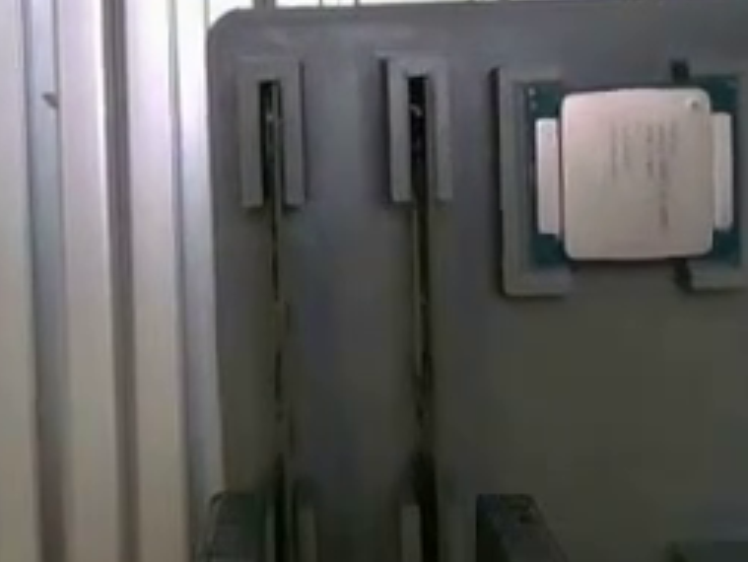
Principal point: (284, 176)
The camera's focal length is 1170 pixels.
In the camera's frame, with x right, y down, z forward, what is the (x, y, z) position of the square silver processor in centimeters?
(8.7, -0.7, 28.8)
